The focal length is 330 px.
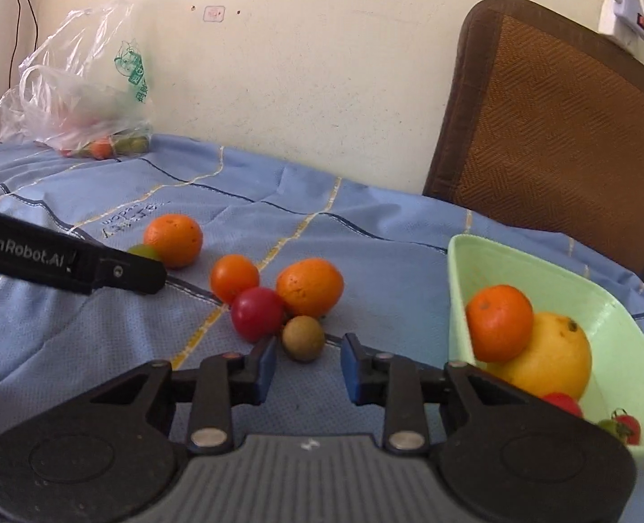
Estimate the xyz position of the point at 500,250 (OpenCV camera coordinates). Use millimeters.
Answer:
(131, -8, 222)

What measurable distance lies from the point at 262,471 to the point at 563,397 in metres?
0.132

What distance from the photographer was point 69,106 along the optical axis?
0.325 meters

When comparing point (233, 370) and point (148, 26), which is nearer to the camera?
point (233, 370)

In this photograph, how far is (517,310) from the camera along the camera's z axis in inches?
5.24

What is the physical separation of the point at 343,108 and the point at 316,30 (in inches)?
4.08

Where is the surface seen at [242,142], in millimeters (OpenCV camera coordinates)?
(-106, -160, 424)

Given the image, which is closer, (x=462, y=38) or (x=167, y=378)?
(x=167, y=378)

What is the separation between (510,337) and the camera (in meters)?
0.129

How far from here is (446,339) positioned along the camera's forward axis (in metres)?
0.203

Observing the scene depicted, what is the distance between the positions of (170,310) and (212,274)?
3.2 centimetres

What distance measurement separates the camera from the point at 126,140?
1.302 ft

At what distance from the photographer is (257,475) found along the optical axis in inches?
1.83

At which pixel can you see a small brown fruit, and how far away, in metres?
(303, 339), 0.161 metres

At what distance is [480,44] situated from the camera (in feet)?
0.864

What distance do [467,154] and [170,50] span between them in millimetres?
424

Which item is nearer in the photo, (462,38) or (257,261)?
(257,261)

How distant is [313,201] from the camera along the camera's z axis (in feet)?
1.192
